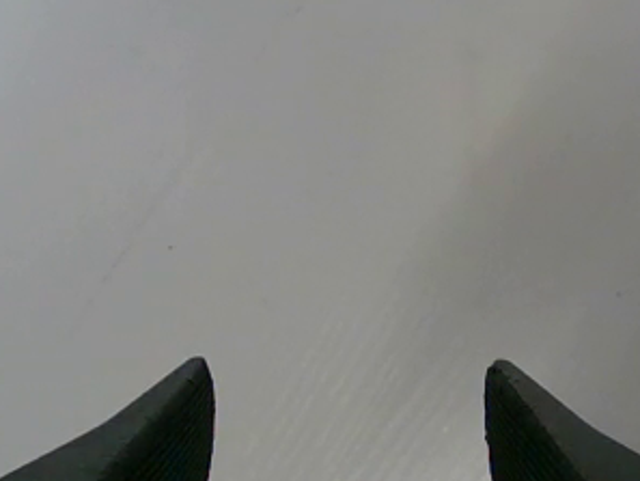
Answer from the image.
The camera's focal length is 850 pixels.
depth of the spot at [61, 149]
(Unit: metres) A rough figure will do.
Close to 0.40 metres.

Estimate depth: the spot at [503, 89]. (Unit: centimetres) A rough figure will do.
About 31 centimetres from the camera.

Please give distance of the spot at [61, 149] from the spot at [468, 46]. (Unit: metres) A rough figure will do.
It's about 0.19 metres.

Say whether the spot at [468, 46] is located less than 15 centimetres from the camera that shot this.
No.

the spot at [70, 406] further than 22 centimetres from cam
Yes.

